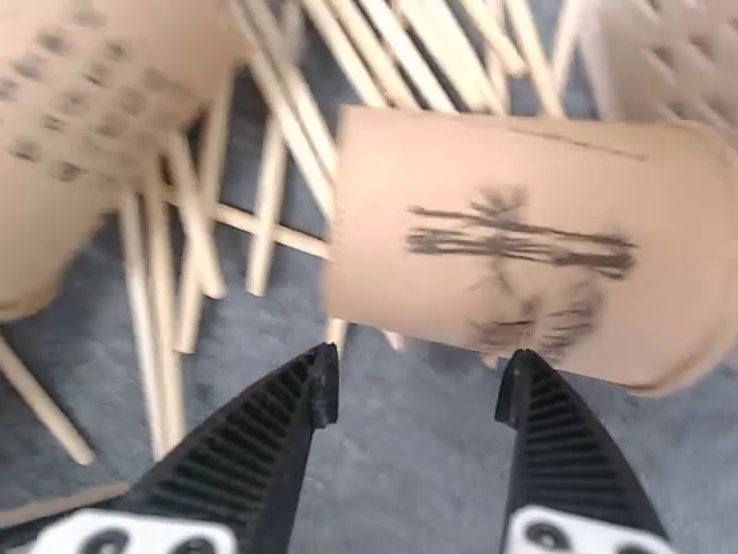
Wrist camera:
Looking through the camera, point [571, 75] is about 0.173 m away.
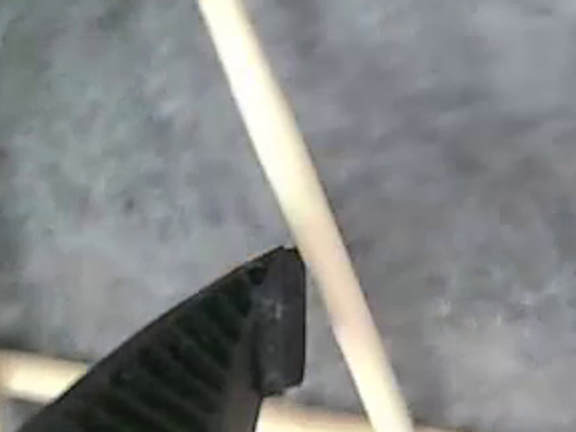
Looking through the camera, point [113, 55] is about 0.120 m away.
